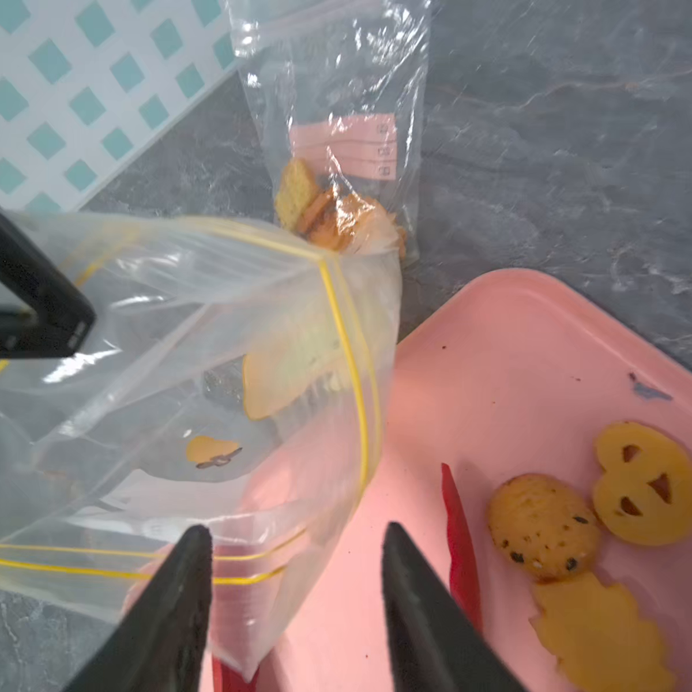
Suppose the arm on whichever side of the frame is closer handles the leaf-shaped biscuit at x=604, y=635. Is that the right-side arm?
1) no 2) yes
2
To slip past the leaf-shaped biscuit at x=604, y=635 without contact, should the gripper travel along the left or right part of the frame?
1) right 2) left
2
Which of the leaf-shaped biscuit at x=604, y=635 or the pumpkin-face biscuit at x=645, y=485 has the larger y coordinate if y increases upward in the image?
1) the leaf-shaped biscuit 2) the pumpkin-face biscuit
2
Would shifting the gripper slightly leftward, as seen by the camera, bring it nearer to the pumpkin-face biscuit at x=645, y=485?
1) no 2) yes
1
